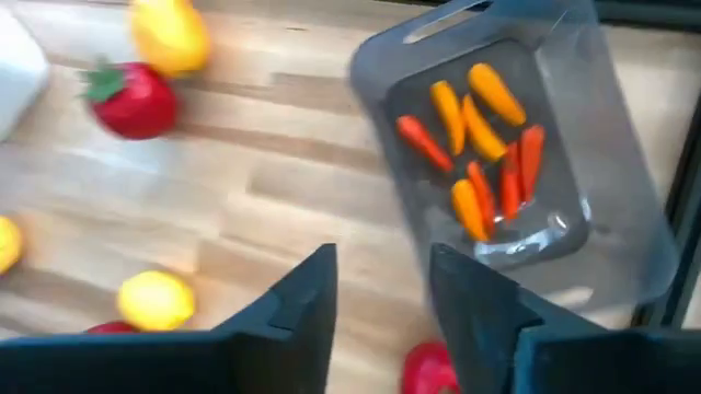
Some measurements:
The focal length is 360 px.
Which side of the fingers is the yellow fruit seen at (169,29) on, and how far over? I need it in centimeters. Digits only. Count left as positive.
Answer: +16.0
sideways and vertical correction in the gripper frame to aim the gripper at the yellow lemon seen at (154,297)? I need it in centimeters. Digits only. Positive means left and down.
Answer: +19.2, +13.9
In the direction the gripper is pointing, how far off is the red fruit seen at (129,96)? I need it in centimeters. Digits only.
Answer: 19.7
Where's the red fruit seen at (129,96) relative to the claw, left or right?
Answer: left
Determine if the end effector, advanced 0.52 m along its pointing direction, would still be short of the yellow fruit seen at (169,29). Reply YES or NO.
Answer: NO
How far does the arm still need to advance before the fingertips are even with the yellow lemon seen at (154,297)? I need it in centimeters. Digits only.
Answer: 16.9
